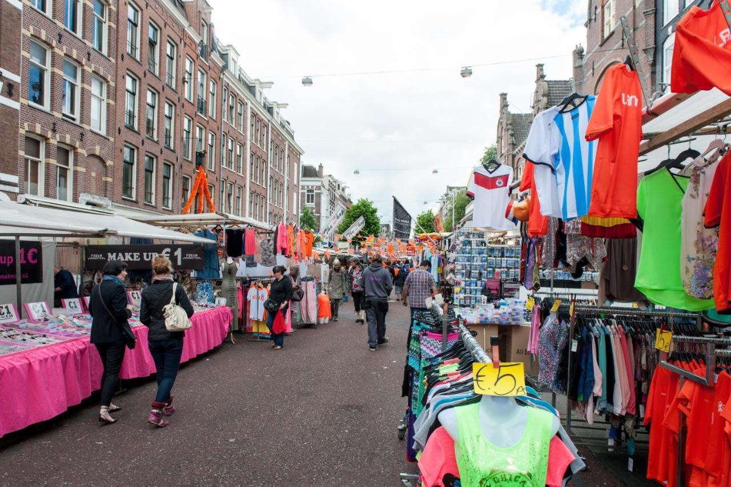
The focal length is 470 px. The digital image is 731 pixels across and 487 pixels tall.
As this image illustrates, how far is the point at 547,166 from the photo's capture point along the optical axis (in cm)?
338

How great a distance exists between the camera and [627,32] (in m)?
2.95

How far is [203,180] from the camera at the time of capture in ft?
47.0

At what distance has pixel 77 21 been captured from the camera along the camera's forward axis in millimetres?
16047

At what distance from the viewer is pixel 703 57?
1953 mm

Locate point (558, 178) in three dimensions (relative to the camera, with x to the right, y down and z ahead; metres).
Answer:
(1.38, -0.46, 3.37)

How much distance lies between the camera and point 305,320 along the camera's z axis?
12.6 metres

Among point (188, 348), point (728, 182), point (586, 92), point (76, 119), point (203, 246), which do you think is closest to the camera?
point (728, 182)

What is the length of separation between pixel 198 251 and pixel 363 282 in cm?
331

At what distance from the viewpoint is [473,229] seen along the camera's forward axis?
8.56m

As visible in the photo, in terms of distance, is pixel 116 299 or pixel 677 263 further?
pixel 116 299

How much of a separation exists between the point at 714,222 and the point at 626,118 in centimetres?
75

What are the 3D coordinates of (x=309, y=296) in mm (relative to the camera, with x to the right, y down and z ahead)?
(-1515, 1423, 12680)

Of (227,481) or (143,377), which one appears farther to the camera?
(143,377)

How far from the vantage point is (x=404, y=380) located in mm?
4543

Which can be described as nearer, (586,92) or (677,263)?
(677,263)

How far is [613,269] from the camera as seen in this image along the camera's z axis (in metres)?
4.35

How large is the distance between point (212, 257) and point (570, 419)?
8103 millimetres

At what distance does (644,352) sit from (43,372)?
5.72 meters

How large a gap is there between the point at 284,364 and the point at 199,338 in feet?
5.32

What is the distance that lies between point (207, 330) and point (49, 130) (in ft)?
34.9

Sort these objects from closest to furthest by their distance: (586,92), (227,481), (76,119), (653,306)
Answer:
(227,481) → (653,306) → (76,119) → (586,92)

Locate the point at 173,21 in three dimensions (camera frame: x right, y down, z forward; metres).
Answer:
(-9.26, -10.69, 22.67)
